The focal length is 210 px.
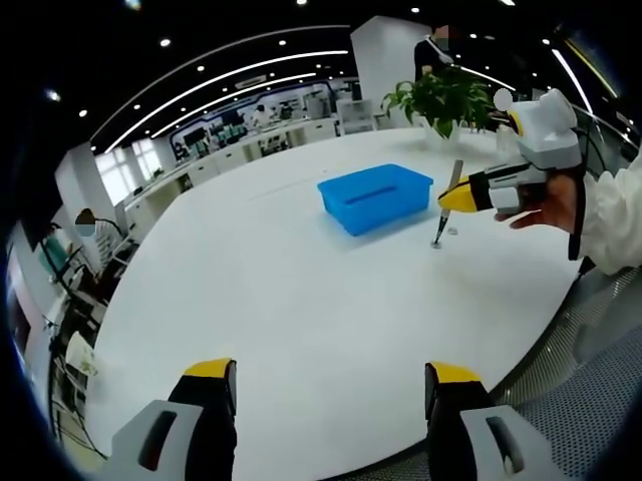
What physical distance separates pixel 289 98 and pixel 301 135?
2959 millimetres

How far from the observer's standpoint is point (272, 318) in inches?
8.96

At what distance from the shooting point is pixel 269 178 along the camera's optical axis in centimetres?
62.0

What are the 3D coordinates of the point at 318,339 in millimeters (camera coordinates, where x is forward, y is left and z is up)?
(199, 14, -79)

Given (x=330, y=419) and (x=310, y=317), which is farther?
(x=310, y=317)

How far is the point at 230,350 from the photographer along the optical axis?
0.201 metres

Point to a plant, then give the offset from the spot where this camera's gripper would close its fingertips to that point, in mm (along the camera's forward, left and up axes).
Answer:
(441, 100), offset (300, -306, 512)

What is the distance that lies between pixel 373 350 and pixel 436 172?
18.46 inches

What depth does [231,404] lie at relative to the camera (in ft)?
0.236

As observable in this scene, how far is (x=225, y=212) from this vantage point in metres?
0.491

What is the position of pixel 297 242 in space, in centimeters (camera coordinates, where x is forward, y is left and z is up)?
(32.8, 5.6, 2.7)

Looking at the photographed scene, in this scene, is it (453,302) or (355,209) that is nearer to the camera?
(453,302)

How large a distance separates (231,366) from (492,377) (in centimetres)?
20.6

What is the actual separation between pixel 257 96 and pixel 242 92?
43.4cm

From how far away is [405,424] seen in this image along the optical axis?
0.123 m

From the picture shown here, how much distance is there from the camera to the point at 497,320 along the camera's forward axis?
0.167 m

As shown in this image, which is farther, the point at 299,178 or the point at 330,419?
the point at 299,178

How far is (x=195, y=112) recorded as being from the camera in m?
3.524

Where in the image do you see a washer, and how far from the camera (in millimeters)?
(453,231), 281 millimeters
